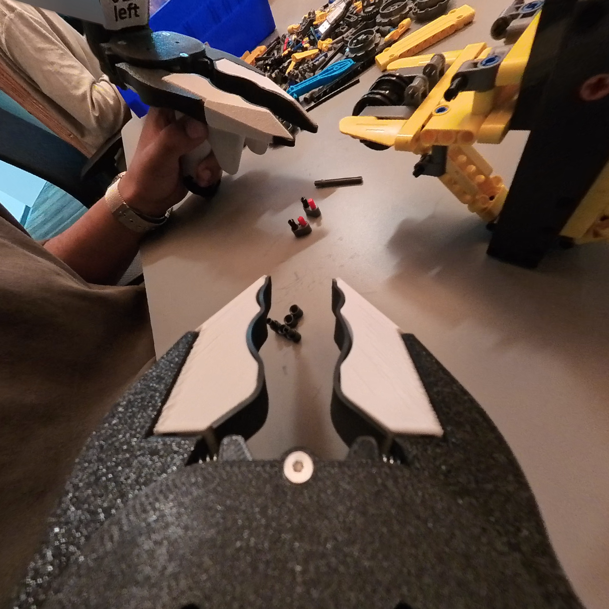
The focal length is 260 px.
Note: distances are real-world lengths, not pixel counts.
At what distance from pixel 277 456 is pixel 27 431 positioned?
180 mm

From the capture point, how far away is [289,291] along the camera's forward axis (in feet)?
0.649

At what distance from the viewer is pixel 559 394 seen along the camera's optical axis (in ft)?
0.375

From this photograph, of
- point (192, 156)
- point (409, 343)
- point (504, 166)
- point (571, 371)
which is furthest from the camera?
point (192, 156)

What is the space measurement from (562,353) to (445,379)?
0.090 metres

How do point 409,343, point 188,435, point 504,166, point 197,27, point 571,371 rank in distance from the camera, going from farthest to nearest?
point 197,27 → point 504,166 → point 571,371 → point 409,343 → point 188,435

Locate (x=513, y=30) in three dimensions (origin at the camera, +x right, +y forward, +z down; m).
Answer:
(0.079, 0.096, -0.103)

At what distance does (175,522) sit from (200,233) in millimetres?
275

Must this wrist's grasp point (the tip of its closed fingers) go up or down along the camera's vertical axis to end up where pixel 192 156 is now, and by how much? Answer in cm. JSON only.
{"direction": "up", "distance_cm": 13.3}

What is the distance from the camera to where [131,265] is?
1.269ft

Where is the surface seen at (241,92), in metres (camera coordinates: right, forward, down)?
(-0.053, 0.213, -0.177)

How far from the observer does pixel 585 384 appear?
112mm

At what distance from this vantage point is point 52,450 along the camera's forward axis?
7.09 inches

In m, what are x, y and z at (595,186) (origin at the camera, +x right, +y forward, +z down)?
(0.111, 0.097, -0.045)

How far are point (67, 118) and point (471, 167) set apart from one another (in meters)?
1.145

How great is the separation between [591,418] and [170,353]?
0.555ft

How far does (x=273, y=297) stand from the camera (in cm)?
20.2

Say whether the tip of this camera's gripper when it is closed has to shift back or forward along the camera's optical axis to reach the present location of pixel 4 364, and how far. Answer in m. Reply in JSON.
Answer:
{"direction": "forward", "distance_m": 0.034}

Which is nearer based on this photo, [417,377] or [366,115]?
[417,377]

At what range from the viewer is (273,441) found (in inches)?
6.11

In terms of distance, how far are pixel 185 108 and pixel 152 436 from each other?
0.703 feet

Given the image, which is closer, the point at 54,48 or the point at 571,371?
the point at 571,371

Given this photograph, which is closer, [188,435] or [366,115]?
[188,435]

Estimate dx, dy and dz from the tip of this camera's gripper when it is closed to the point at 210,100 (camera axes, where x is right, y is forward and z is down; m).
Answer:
(-0.065, 0.024, -0.126)

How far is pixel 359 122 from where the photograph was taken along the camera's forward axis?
0.134 m

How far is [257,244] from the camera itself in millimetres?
235

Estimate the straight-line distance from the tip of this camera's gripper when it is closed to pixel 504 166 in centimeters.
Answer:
15.6
